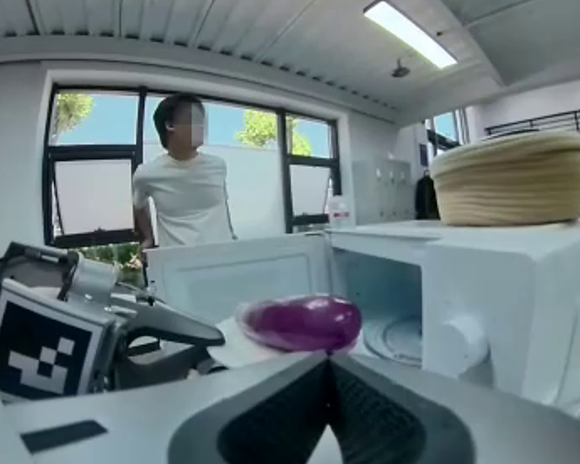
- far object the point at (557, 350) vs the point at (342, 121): point at (342, 121)
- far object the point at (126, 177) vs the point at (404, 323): point at (126, 177)
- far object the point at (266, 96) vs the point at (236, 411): point at (266, 96)
